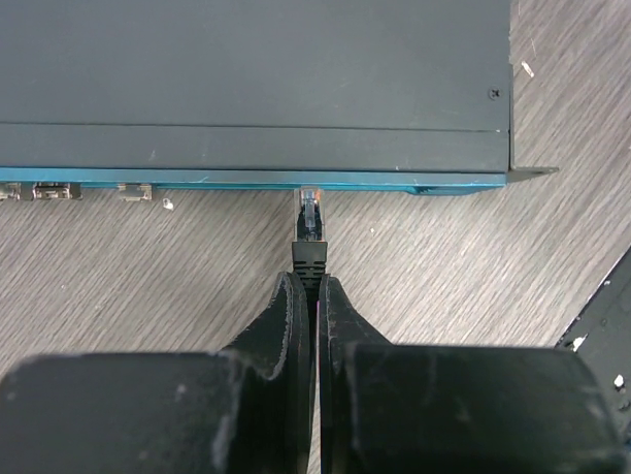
Which sits closer to the camera, the point at (292,359) or the point at (6,215), in this frame? Answer: the point at (292,359)
What distance separates the point at (33,63) from the camera? Answer: 14.7 cm
From where this photo was taken, how far away is the point at (463,42)? Answer: 15.3 cm
How far is the point at (519,204) from me, looking through this camera? Answer: 19.7 cm
Find the distance between the point at (405,123) and the camera. Answer: 15.2 cm
